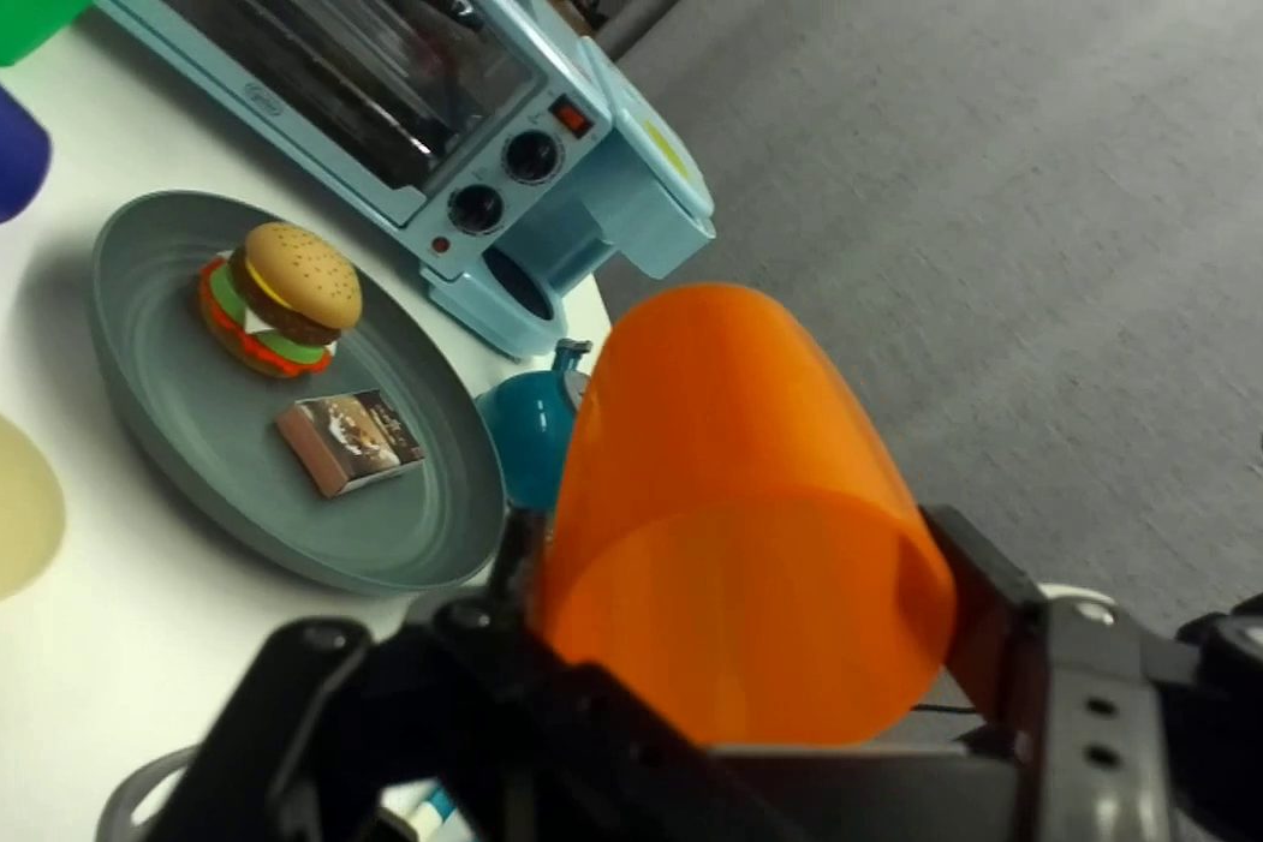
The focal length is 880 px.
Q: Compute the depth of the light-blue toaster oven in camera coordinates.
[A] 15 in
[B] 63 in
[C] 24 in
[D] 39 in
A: [C] 24 in
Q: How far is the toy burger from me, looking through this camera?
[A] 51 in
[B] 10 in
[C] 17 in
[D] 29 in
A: [C] 17 in
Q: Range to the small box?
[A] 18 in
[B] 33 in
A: [A] 18 in
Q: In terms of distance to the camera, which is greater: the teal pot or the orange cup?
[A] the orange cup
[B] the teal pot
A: [B] the teal pot
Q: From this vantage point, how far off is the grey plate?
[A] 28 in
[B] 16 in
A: [B] 16 in
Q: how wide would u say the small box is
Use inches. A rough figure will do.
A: 2 in.
